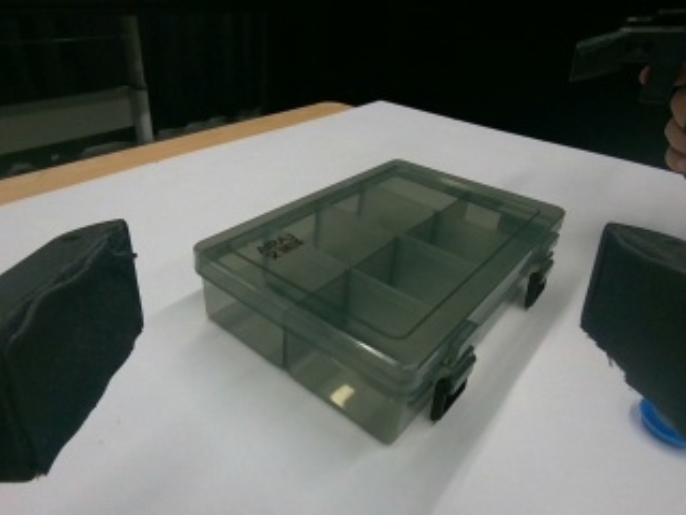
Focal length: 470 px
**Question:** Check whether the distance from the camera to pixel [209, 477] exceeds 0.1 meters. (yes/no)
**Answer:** Yes.

